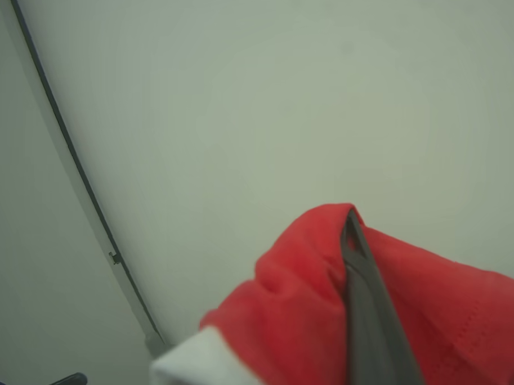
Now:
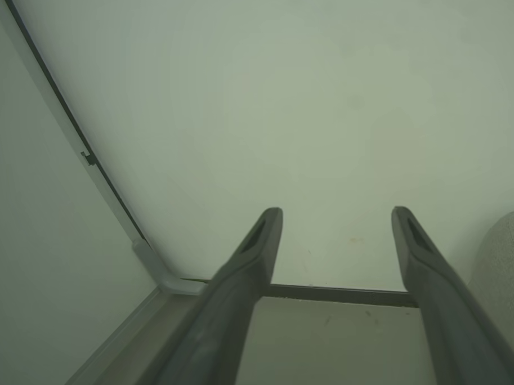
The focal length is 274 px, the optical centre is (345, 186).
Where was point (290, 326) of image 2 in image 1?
out of view
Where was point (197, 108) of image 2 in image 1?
[214, 213]
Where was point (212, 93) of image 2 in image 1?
[228, 201]
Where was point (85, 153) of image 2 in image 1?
[112, 252]
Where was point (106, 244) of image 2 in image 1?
[121, 338]
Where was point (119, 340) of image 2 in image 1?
out of view
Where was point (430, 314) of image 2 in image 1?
on the gripper
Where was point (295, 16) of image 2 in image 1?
[298, 143]
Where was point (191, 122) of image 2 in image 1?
[208, 225]
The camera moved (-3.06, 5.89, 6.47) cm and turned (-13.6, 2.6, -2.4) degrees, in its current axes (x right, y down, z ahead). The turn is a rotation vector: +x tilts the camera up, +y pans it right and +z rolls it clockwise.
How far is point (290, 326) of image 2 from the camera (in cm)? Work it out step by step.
In image 1: out of view, so can't triangulate
Depth by eye ≈ 68.5 cm
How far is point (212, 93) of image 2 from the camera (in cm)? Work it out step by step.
In image 1: (228, 201)
Lens distortion: small
Corrected for the turn = (228, 201) rotated by (13.6, -2.6, 2.4) degrees = (212, 130)
Disparity in y = 130 - 93 = 37 px
Pixels from centre = 130 - 186 = -56 px
Depth = (focal length * move down - pixels from centre * move ahead) / disparity = (274 * 5.89 - (-56) * 6.47) / 37 = (1613.86 - (-362.32)) / 37 = 1976.18 / 37 = 53.4 cm
